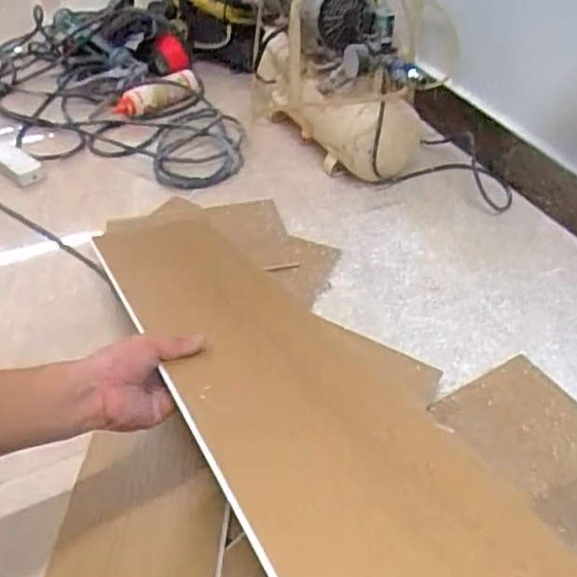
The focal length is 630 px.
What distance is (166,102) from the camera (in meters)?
1.42

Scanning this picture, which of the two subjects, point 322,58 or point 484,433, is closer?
point 484,433

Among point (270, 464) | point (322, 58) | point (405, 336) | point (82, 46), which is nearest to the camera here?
point (270, 464)

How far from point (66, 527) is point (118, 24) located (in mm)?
1201

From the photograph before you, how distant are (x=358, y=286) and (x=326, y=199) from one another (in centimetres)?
25.9

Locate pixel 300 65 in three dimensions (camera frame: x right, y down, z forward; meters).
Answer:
(0.025, -0.466, 1.306)

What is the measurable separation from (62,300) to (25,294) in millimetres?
60

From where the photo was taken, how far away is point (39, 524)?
0.72 m

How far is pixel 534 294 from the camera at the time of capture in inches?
39.86

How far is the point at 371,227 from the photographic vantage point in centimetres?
114.3

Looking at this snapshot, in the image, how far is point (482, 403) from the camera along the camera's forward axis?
85.2 centimetres

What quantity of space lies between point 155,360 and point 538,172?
91.6 centimetres

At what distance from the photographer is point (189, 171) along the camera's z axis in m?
1.27

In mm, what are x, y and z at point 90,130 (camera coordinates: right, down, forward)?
(-412, -331, 1322)

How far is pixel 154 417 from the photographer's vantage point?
24.12 inches

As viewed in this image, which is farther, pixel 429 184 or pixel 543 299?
pixel 429 184

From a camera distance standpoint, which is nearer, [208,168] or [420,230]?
[420,230]

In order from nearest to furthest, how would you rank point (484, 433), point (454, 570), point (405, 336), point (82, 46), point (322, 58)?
1. point (454, 570)
2. point (484, 433)
3. point (405, 336)
4. point (322, 58)
5. point (82, 46)

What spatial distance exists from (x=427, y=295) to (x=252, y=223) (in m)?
0.34

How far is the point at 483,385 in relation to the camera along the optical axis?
873 mm

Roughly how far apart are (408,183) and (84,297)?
25.45 inches

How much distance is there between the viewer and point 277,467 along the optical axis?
0.51 meters

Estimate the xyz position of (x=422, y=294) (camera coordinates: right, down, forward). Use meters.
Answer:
(0.214, 0.009, 1.009)
